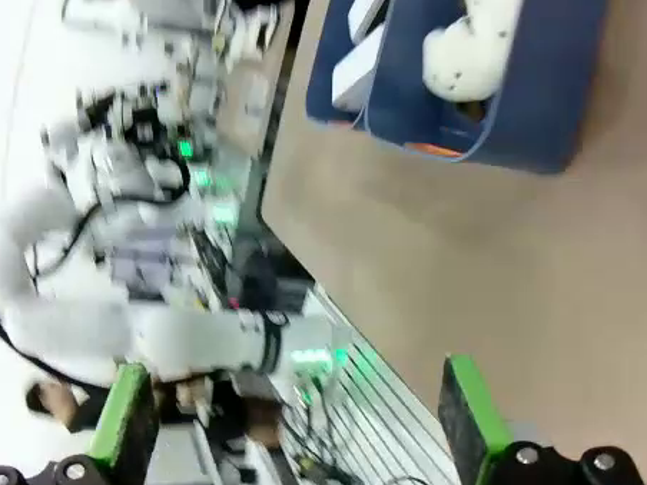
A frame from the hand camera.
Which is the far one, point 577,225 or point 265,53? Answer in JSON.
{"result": "point 265,53"}

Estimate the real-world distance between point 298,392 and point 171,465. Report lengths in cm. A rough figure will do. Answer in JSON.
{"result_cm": 49}

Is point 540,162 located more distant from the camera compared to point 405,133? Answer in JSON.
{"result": false}

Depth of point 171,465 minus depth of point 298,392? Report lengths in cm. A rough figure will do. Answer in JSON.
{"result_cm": 20}

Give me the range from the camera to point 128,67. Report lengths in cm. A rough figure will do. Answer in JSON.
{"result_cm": 445}

